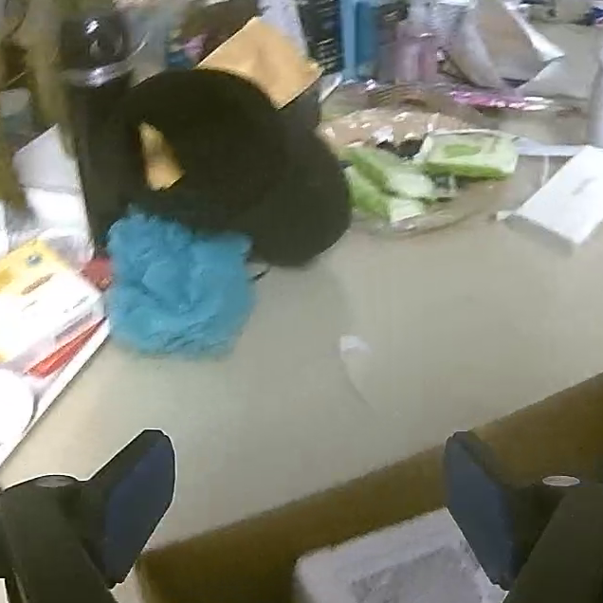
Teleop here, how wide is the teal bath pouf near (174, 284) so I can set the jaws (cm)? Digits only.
10.7
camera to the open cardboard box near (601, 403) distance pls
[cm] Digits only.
29.5
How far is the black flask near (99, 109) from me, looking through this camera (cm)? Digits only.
53.4
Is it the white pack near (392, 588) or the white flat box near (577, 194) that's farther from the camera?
white flat box
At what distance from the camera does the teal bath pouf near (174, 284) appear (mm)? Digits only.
500
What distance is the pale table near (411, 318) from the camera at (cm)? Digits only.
57.4
